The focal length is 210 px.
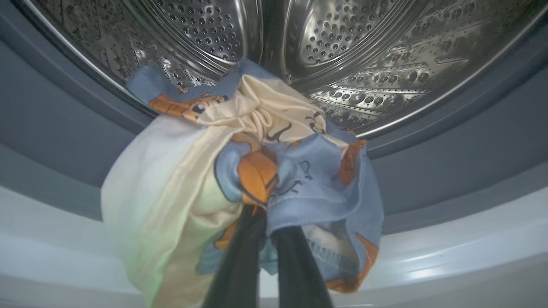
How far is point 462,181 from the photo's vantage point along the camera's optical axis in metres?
0.112

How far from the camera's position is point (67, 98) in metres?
0.108

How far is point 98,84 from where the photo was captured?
13.2cm

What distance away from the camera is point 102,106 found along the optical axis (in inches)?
4.92

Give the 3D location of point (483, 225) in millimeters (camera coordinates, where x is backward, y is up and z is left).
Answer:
(-145, -45, -153)

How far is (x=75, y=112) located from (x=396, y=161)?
0.637ft

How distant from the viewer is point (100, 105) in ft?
0.409

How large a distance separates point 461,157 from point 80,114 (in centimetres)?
21.5

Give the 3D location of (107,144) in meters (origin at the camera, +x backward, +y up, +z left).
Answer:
(-0.117, 0.011, 0.095)

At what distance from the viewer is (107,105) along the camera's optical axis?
129 mm

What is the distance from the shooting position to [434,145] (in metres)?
0.129

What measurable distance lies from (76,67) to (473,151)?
238 millimetres

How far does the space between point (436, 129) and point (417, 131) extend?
0.011 m

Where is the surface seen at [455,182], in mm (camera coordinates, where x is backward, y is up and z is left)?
(-114, -11, -102)

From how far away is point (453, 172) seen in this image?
116mm

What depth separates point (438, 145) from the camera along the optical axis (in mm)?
128
